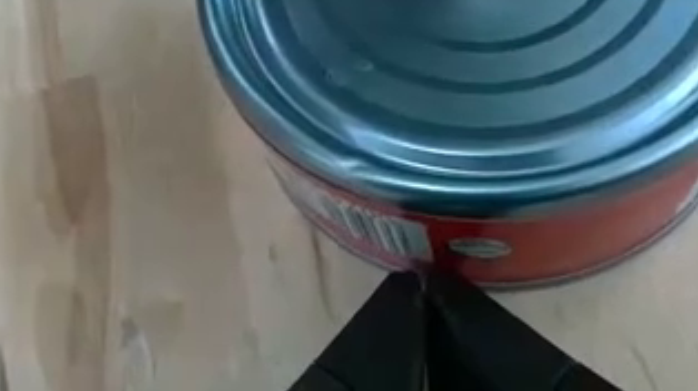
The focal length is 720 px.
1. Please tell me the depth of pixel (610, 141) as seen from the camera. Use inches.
3.3in
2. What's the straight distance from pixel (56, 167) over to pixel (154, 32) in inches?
1.3in
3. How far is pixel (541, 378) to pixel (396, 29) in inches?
1.9in
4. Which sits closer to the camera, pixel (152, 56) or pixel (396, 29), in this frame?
pixel (396, 29)
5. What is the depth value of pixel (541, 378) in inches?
2.8in
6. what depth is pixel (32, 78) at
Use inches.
5.6in
